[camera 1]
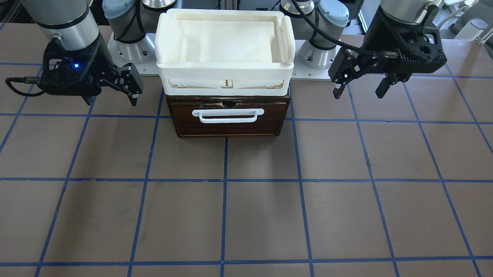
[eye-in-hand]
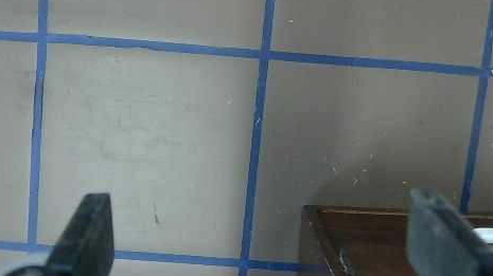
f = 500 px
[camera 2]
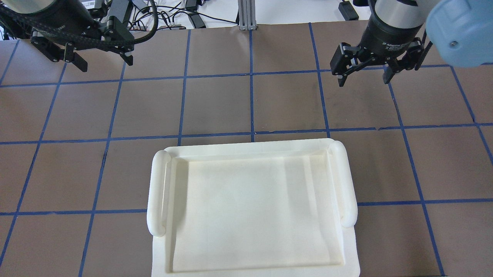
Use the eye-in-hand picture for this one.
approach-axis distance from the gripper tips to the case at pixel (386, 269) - 8.5 in.
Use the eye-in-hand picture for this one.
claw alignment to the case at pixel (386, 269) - Right 4.5 in and down 6.5 in.
